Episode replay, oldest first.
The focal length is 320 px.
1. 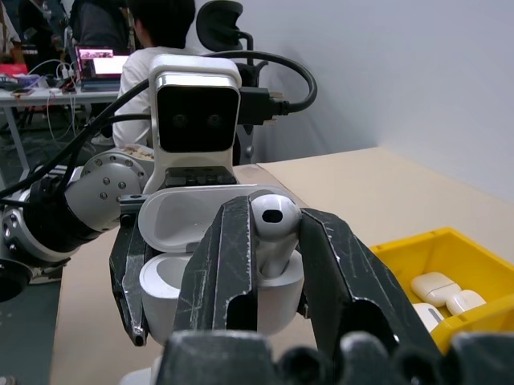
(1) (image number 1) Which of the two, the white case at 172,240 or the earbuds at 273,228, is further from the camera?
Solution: the white case
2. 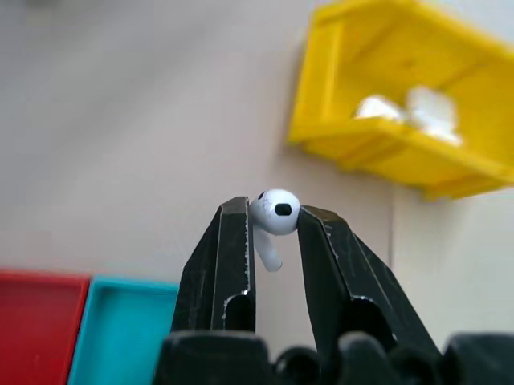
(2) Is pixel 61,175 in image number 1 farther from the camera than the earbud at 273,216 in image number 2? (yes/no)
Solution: yes
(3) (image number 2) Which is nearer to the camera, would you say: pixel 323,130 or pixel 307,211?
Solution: pixel 307,211
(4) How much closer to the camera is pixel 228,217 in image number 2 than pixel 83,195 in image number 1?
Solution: 15.2cm
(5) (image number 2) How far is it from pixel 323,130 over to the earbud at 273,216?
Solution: 11.2cm
